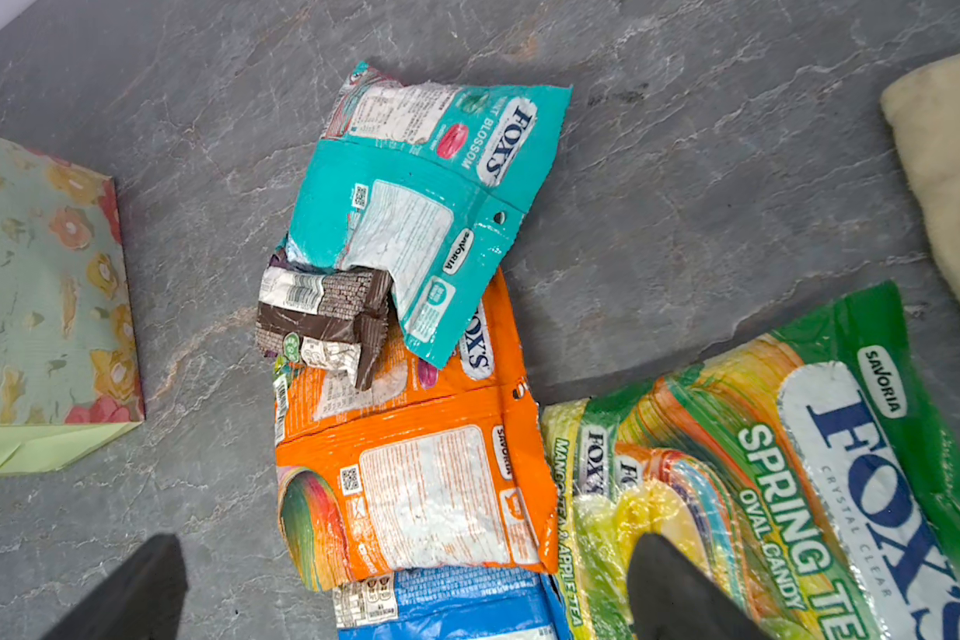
If only the green packet at pixel 821,462 can be moved, which way, right or left, should it go in the camera image to line up with the gripper?
(a) left (b) right
-> a
A crop window starts centred on the image; to bring it closer to the green packet at pixel 821,462, should it slide left or right?
(a) right (b) left
-> a
